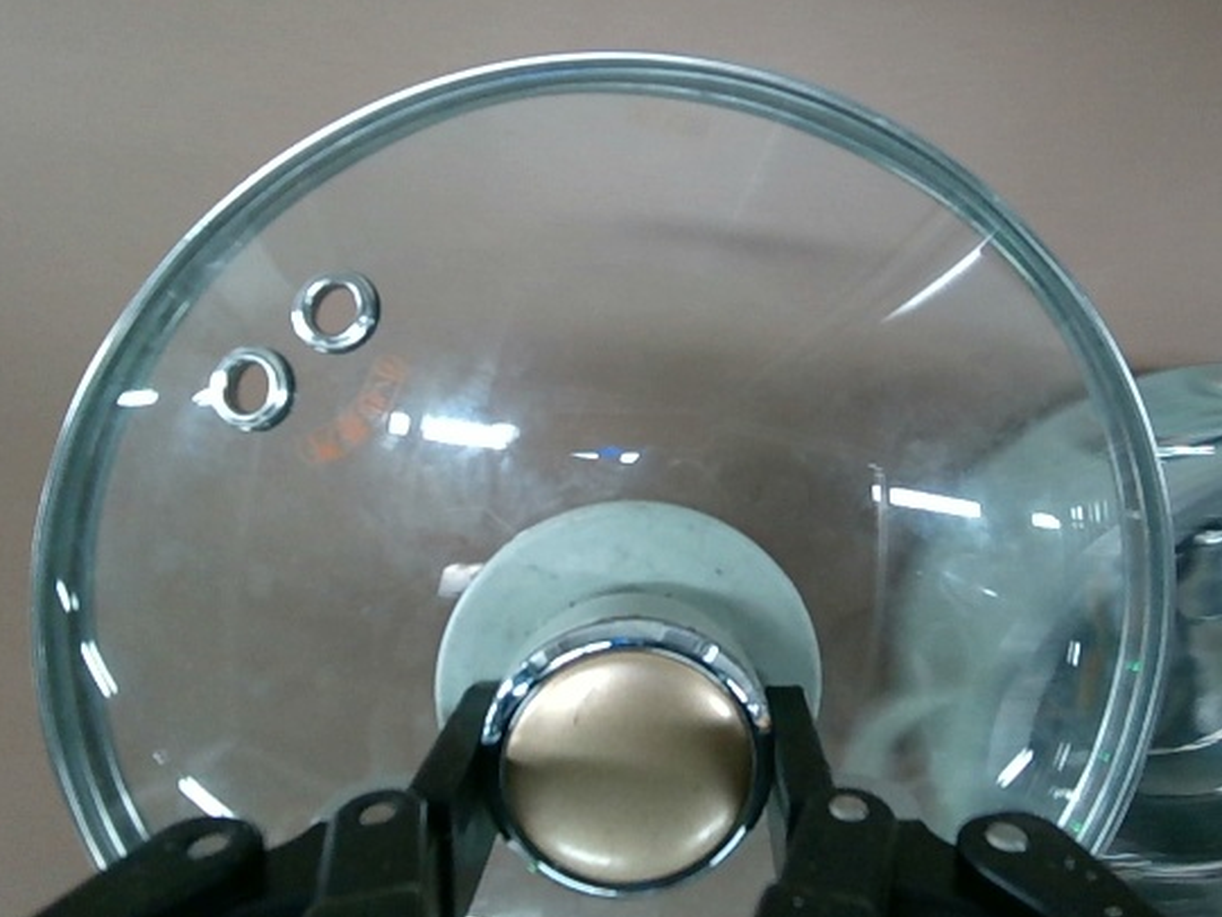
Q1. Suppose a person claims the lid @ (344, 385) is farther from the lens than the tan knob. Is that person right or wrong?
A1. Right.

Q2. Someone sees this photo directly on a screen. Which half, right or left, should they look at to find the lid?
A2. Left.

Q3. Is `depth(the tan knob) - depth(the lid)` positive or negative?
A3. Negative.

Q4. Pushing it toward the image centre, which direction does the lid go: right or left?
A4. Right.

